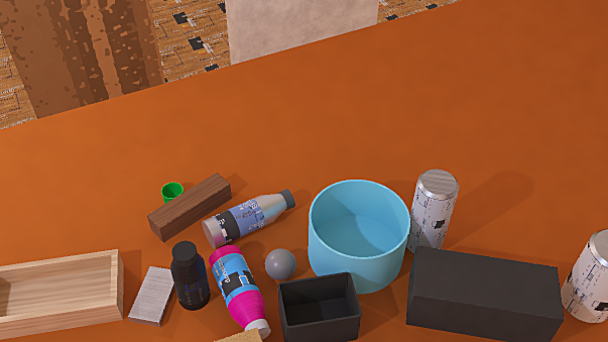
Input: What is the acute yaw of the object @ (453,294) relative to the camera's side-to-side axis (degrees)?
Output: about 10 degrees
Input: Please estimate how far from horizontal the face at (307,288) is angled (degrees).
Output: about 90 degrees
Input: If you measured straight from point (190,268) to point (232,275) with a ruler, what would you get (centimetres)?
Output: about 7 centimetres
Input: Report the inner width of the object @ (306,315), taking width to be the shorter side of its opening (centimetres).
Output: about 6 centimetres
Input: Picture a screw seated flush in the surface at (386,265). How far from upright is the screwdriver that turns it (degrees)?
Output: about 90 degrees
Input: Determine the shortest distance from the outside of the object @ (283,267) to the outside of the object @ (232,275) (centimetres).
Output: about 2 centimetres
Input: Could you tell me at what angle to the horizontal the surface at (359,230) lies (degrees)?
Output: about 0 degrees
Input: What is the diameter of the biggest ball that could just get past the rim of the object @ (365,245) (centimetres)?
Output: about 13 centimetres
